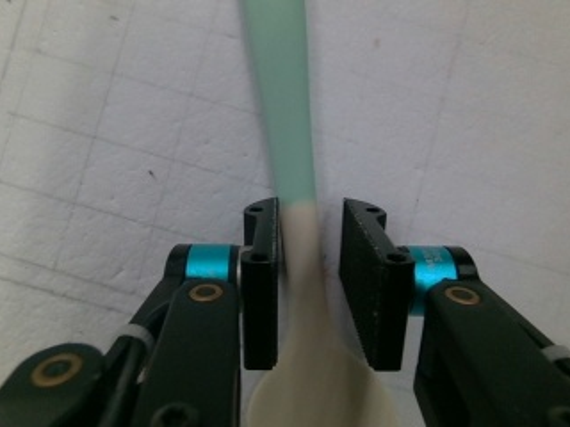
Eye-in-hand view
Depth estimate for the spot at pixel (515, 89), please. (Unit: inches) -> About 4.5 inches.
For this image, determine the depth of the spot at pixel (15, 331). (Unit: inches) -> It's 4.2 inches away.
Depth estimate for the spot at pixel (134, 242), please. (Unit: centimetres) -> About 10.9 centimetres.
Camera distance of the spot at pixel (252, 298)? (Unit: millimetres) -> Depth: 71 millimetres.
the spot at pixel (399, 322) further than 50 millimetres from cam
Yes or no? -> yes
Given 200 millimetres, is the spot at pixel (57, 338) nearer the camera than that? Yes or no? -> yes
